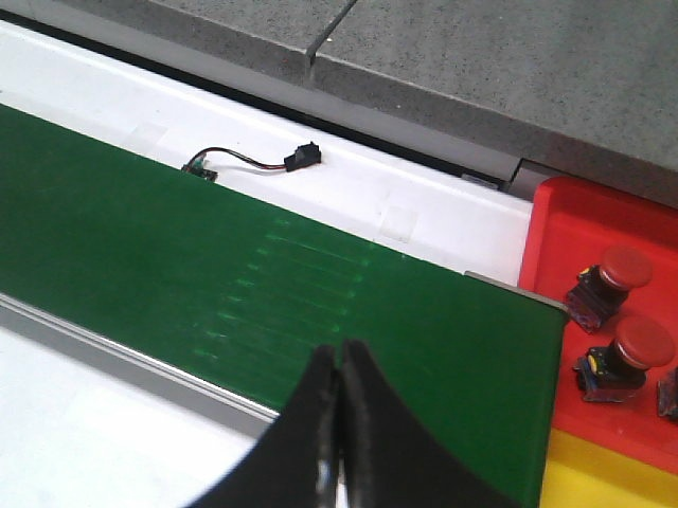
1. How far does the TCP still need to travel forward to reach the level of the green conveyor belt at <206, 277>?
0.237 metres
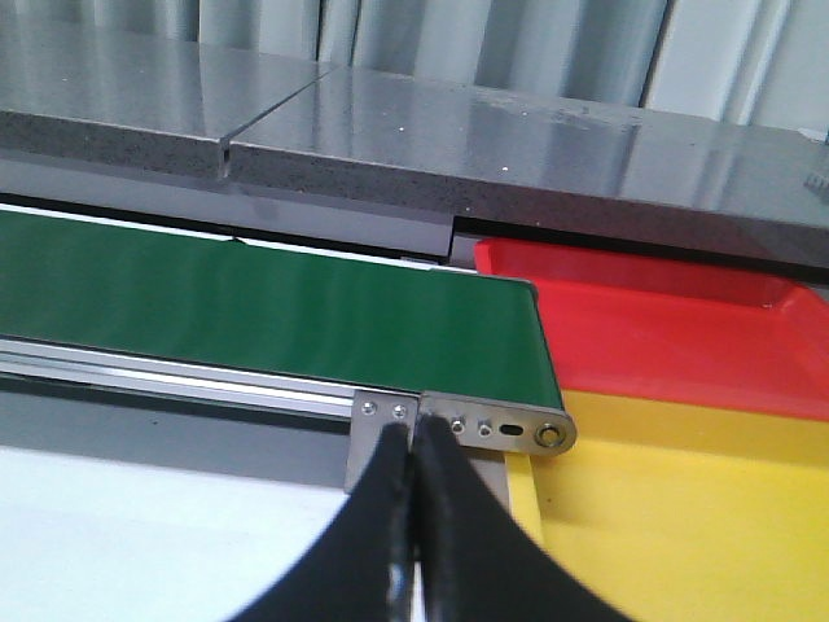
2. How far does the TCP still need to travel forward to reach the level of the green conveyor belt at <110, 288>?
0.257 metres
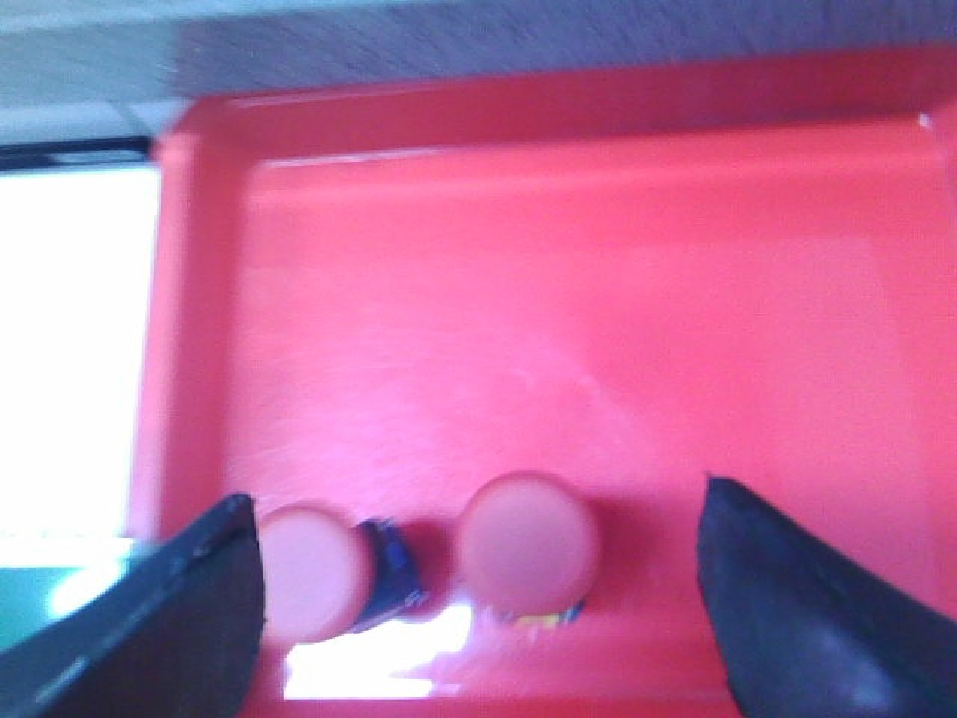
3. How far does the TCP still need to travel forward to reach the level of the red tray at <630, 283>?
0.178 metres
